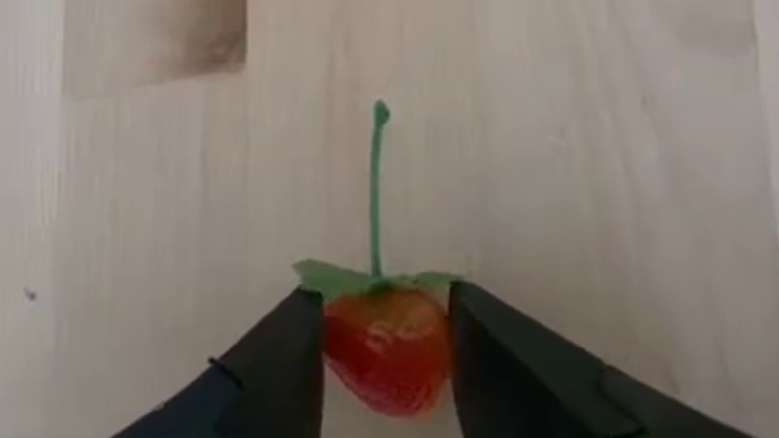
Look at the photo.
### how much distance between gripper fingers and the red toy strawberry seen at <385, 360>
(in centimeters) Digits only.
0.9

